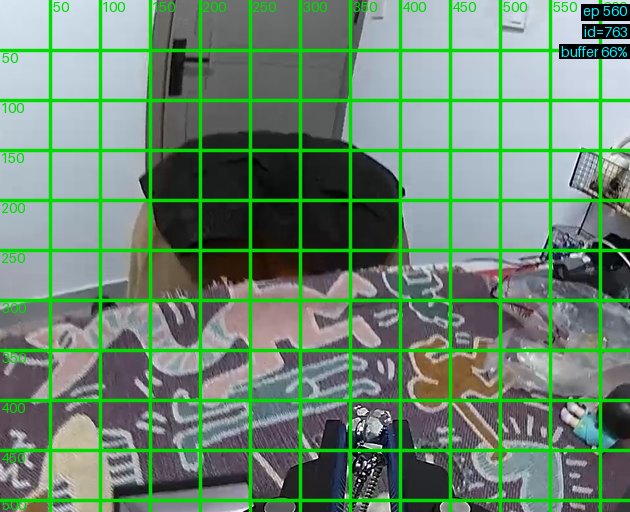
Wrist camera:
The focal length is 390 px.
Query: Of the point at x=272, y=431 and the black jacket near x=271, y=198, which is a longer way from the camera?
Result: black jacket near x=271, y=198
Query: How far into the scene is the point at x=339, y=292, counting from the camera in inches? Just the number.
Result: 20.7
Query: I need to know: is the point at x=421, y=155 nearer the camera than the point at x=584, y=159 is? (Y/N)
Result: N
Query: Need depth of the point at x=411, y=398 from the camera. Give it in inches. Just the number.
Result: 15.7
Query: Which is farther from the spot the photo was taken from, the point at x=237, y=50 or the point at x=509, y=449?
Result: point at x=237, y=50
